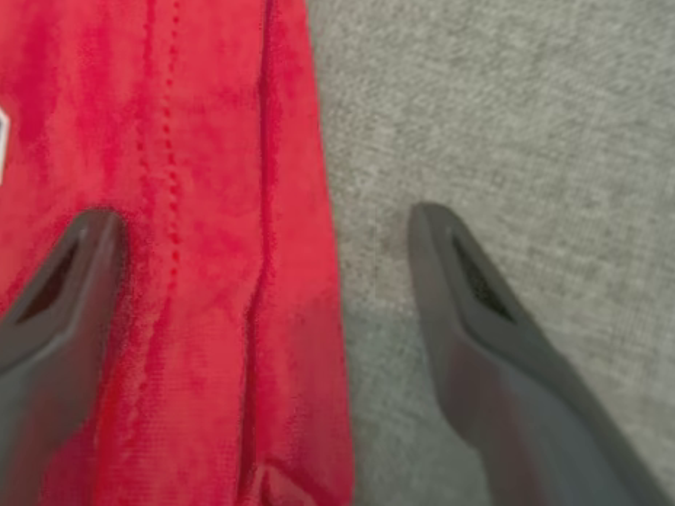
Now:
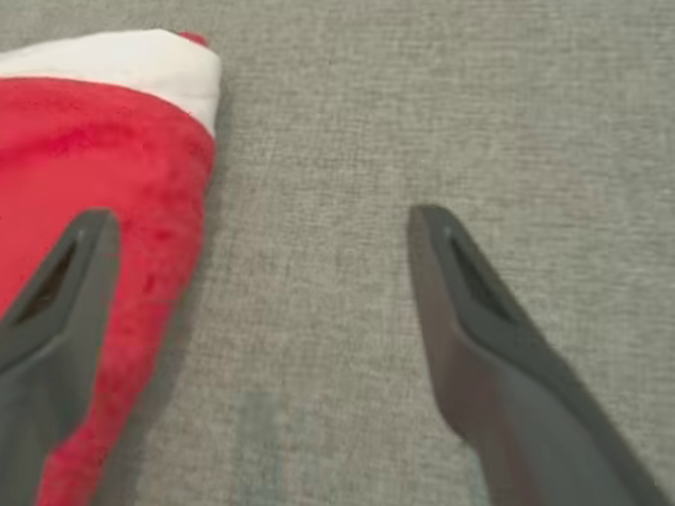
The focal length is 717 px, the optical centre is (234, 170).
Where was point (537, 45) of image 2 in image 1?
out of view
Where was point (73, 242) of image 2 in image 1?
on the gripper
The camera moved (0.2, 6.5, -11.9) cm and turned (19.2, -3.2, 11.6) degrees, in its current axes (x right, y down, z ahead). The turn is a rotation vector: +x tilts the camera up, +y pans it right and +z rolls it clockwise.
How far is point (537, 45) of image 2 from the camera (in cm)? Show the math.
In image 1: out of view, so can't triangulate
Estimated depth ≈ 19.2 cm
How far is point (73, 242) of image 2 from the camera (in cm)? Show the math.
In image 1: it moves with the camera, so can't triangulate
Estimated depth ≈ 9.5 cm
